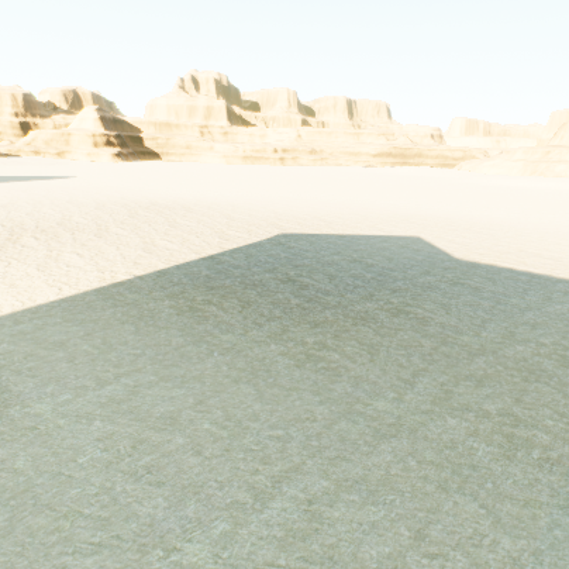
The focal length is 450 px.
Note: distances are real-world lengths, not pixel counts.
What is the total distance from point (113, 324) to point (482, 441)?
7.64 meters

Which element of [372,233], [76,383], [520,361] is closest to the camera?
[76,383]

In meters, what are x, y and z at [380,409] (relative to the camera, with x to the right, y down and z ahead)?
(1.52, 1.96, 7.15)

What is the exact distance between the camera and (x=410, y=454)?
612cm

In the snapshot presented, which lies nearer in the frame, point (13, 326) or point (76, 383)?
point (76, 383)

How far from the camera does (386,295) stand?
12719mm

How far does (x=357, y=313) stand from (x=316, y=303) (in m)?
1.17

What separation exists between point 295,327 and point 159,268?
6.27 meters

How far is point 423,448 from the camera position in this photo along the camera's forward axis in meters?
6.24

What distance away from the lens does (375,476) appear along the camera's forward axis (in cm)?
568

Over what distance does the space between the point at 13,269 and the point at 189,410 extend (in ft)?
32.8

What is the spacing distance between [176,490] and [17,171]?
5781cm

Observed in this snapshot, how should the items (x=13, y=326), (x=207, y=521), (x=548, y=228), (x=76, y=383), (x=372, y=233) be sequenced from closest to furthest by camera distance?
(x=207, y=521)
(x=76, y=383)
(x=13, y=326)
(x=372, y=233)
(x=548, y=228)

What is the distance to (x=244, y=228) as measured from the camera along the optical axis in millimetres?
21908

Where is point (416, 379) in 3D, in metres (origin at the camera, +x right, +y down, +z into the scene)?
(2.36, 1.70, 8.10)

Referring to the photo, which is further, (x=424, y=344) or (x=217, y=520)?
(x=424, y=344)

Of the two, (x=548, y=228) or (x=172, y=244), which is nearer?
(x=172, y=244)

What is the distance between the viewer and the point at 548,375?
841 centimetres

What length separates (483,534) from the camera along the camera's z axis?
4.88 metres

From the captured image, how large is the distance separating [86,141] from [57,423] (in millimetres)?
81806

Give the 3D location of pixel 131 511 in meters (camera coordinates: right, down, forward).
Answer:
(-1.68, 2.50, 5.05)

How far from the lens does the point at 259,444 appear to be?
6.23 m

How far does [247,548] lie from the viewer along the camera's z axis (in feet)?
15.2
